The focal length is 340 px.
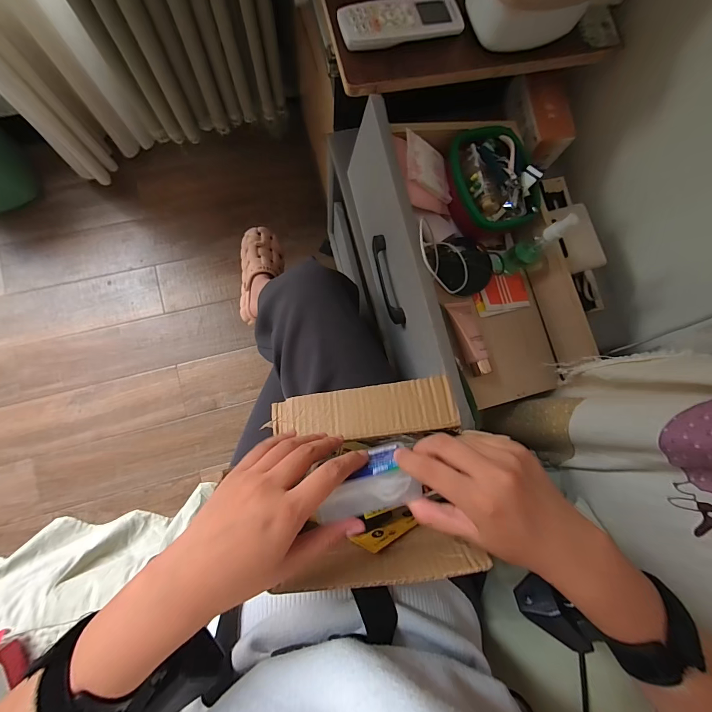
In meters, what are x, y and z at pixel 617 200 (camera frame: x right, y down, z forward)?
(0.440, -0.262, 0.567)

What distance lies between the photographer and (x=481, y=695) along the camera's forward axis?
251 millimetres

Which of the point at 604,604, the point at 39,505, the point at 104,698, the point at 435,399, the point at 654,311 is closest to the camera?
the point at 104,698

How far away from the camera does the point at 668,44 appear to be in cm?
45.0

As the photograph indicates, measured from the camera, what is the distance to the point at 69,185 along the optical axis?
97.7 cm

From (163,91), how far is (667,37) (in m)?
0.888

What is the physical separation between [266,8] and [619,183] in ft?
2.412

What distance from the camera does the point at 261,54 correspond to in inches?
28.99

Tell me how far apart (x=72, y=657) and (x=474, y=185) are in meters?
0.615

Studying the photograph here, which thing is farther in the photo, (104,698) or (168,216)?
(168,216)

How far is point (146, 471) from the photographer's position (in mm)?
904

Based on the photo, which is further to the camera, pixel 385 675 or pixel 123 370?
pixel 123 370

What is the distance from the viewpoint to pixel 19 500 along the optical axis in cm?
87.1

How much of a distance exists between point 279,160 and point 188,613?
3.537ft

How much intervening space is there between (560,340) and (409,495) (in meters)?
0.424

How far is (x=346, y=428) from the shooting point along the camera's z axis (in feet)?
1.006

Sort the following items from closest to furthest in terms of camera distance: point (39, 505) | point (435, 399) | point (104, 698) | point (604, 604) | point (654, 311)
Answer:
point (104, 698), point (604, 604), point (435, 399), point (654, 311), point (39, 505)

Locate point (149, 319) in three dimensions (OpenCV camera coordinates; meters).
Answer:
(-0.589, -0.103, 0.958)

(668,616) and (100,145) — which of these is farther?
(100,145)

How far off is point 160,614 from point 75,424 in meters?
0.951

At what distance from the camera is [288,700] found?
216mm

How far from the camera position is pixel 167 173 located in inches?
39.13

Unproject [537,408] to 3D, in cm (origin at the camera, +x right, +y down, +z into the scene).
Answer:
(26.9, 7.8, 49.7)
